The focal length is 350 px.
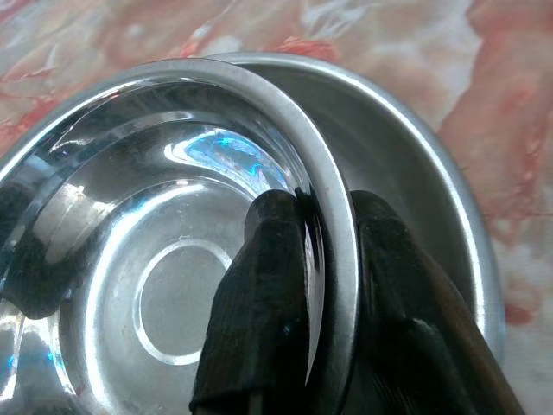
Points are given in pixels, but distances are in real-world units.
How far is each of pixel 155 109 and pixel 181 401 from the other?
98mm

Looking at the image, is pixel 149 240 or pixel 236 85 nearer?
pixel 236 85

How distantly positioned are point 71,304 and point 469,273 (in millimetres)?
139

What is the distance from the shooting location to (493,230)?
114 millimetres

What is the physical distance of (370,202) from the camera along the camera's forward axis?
0.078 m

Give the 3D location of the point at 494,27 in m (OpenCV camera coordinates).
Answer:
(0.098, -0.079, 0.157)

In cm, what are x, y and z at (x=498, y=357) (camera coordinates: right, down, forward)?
(5.6, 3.8, 8.7)

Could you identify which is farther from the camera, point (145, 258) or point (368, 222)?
point (145, 258)

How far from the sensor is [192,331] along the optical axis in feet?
0.397

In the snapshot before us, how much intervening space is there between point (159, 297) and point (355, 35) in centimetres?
15.5

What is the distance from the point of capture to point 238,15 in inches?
8.64

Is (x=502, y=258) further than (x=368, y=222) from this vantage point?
Yes

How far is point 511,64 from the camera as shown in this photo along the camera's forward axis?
0.145 metres

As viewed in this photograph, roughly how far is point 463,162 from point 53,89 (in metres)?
0.262

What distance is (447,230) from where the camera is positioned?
108 mm

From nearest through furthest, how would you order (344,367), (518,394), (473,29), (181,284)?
(344,367) → (518,394) → (181,284) → (473,29)

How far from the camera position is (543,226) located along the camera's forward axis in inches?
4.36

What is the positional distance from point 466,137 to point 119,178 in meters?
0.136

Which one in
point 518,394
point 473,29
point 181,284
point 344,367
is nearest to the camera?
point 344,367

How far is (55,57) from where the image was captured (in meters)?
0.266

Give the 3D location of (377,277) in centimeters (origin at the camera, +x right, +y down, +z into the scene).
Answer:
(1.8, 1.3, 6.1)

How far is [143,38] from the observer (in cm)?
24.2
